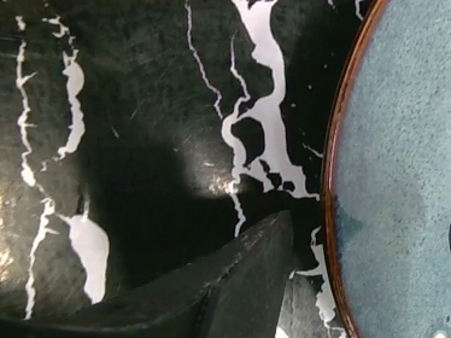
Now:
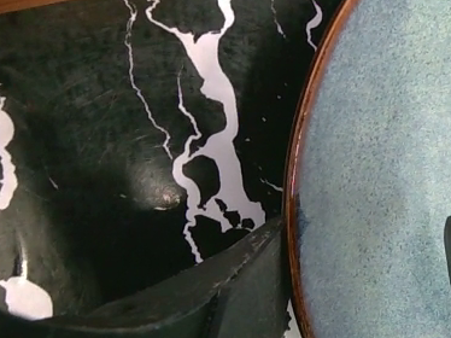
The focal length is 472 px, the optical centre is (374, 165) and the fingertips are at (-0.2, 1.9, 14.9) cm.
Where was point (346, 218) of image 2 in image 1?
[383, 186]
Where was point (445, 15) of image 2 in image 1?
out of view
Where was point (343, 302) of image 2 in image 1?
[374, 267]
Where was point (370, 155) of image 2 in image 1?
[410, 127]
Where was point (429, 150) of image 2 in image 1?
out of view
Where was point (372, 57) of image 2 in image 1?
[417, 30]
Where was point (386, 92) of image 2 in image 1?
[430, 67]
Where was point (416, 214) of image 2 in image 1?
out of view
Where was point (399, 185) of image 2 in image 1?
[437, 160]
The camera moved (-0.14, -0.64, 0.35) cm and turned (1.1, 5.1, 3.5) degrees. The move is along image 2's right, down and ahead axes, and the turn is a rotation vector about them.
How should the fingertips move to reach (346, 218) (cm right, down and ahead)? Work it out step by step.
Match in image 1: (383, 186)
Lens distortion: small
Corrected for the turn = (383, 186) rotated by (-1.1, -5.1, -3.5) degrees = (342, 196)
Shift in y = 196 - 218 = -22 px
Pixels from centre = 196 - 165 = 31 px
Depth = (focal length * move down - pixels from centre * move ahead) / shift = (472 * (-0.64) - 31 * 0.35) / (-22) = (-302.08 - 10.85) / (-22) = -312.93 / (-22) = 14.2 cm
Right of the camera = (x - centre x) * depth / focal length = (346 - 374) * 14.2 / 472 = -0.8 cm
Down from the camera = (y - centre y) * depth / focal length = (218 - 165) * 14.2 / 472 = 1.6 cm
From the fingertips = (right, down, depth) - fingertips = (-0.8, 1.6, 14.2) - (-0.2, 1.9, 14.9) = (-0.6, -0.3, -0.7) cm
Would closing now pinch that exact spot? yes
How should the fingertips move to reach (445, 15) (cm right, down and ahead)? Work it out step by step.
Match in image 1: out of view, so can't triangulate
Depth by eye: about 16.2 cm
Right of the camera = (x - centre x) * depth / focal length = (445 - 374) * 16.2 / 472 = 2.4 cm
Down from the camera = (y - centre y) * depth / focal length = (15 - 165) * 16.2 / 472 = -5.1 cm
From the fingertips = (right, down, depth) - fingertips = (2.4, -5.1, 16.2) - (-0.2, 1.9, 14.9) = (2.6, -7.0, 1.3) cm
Would closing now pinch that exact spot? no
